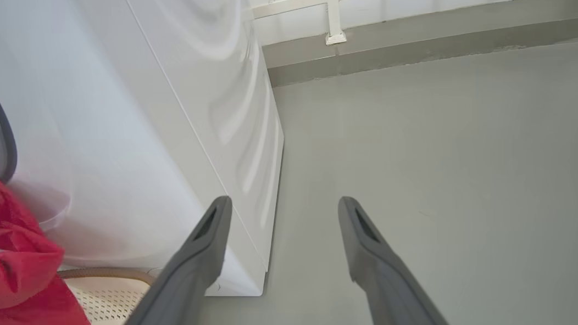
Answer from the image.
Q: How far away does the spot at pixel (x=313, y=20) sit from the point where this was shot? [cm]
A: approx. 97.2cm
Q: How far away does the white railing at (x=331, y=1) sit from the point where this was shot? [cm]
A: approx. 87.0cm
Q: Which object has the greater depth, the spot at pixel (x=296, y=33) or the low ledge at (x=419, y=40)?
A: the spot at pixel (x=296, y=33)
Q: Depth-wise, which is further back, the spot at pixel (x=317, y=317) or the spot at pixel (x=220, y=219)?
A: the spot at pixel (x=317, y=317)
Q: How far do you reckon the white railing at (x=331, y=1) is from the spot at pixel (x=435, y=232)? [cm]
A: approx. 76.7cm
